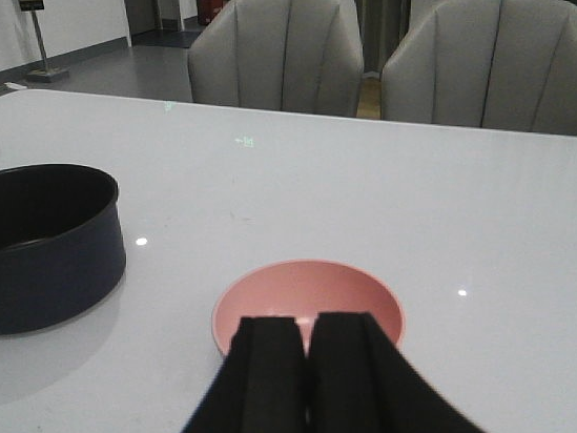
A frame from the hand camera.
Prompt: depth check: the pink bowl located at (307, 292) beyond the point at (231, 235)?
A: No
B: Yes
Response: A

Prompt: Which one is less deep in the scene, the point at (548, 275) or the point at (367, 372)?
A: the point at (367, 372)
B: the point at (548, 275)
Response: A

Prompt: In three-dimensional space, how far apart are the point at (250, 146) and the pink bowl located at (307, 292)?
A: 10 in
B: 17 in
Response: B

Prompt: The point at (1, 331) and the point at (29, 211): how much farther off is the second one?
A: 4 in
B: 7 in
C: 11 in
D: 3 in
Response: A

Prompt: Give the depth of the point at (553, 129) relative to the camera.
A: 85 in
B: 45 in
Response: B

